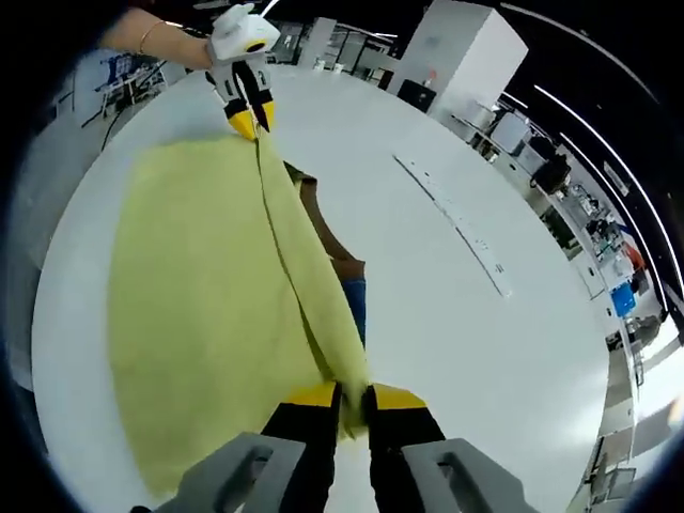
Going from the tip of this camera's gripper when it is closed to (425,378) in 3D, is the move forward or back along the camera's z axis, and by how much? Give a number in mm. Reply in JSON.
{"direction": "forward", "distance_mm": 27}

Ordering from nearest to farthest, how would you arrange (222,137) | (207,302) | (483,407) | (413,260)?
1. (207,302)
2. (483,407)
3. (413,260)
4. (222,137)

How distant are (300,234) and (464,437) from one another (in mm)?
216

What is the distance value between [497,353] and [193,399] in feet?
0.866

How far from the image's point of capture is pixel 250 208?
7.28 inches

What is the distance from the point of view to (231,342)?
0.408 ft

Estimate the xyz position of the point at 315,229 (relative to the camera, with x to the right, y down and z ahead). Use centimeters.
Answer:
(-3.1, -4.3, 19.6)

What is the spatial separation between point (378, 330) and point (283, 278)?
80mm

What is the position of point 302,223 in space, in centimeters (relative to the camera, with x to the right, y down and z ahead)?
(-4.0, -4.5, 18.1)

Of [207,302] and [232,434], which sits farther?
[207,302]

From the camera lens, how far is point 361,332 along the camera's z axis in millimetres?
155

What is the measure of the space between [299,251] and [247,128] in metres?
0.209

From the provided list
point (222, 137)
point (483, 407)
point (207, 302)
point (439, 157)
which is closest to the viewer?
point (207, 302)

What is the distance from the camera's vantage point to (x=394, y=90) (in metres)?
2.193

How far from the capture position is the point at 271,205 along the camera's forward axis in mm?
192

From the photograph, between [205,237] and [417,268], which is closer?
[205,237]

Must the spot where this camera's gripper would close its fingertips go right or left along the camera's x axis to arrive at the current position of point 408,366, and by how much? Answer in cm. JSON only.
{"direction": "right", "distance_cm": 3.2}

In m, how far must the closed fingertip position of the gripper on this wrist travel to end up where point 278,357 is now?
0.056

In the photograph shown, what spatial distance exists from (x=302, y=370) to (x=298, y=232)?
0.348 feet

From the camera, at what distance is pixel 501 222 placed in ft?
1.221

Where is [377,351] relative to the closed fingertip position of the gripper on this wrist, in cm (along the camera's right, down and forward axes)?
(0.8, -0.3, 2.8)

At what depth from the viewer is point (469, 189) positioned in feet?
1.316

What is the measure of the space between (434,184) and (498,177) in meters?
0.487

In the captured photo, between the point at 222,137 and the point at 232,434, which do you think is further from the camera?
the point at 222,137

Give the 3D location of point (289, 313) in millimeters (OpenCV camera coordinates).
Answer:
(-41, 24, 147)

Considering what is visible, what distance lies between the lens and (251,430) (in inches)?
3.94

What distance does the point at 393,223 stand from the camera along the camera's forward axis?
24.2 cm
